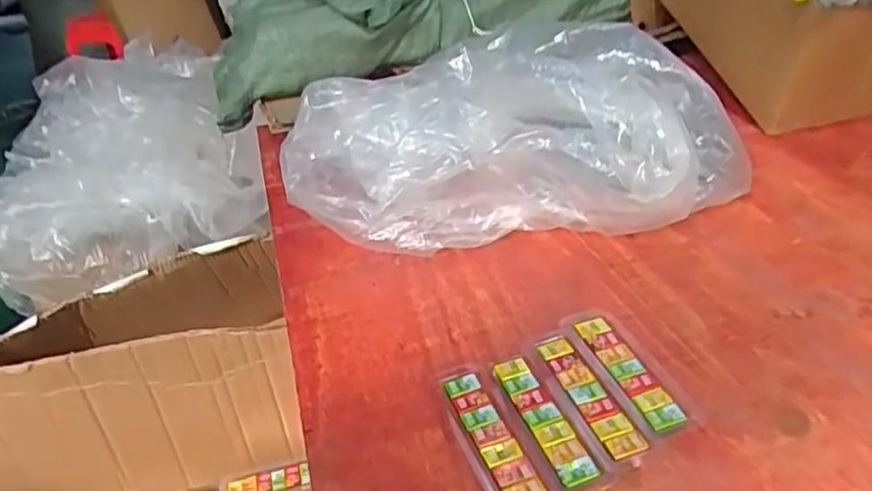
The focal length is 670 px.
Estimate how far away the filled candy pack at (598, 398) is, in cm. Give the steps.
Endpoints: (549, 337), (634, 455)
True size ≈ 10.5 cm
Apparent size = √((634 − 549)² + (455 − 337)²) = 145 px
Depth = focal length × true size / apparent size = 670 × 10.5 / 145 = 48.5 cm
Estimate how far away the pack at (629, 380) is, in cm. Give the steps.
Endpoints: (584, 315), (676, 428)
True size ≈ 11.0 cm
Apparent size = √((676 − 584)² + (428 − 315)²) = 146 px
Depth = focal length × true size / apparent size = 670 × 11.0 / 146 = 50.5 cm
